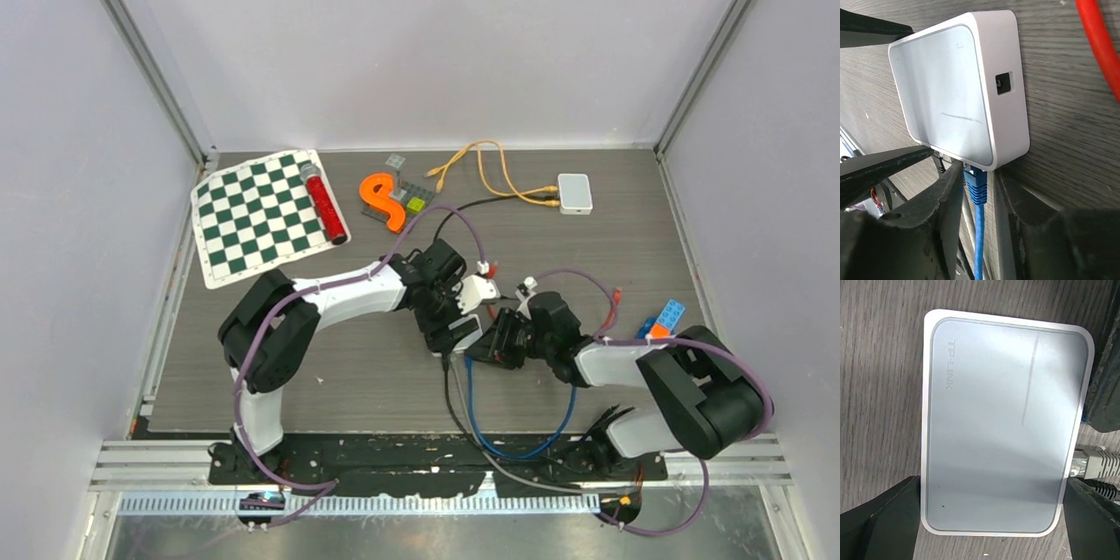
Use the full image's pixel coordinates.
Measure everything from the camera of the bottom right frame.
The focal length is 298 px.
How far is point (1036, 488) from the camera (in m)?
0.143
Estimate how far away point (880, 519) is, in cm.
9.3
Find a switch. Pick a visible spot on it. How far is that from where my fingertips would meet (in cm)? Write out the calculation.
Where the fingertips would meet: pixel (989, 482), depth ≈ 14.9 cm
Switch: pixel (1004, 424), depth ≈ 12.9 cm
Forward = object depth − fingertip depth = 12.9 − 14.9 = -2.0 cm
Right of the fingertips ≈ 0.7 cm
Down from the fingertips ≈ -2.7 cm
Total distance = √(forward² + right² + down²) = √((-2.0)² + 0.7² + (-2.7)²) = 3.4 cm
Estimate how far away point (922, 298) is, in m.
0.128
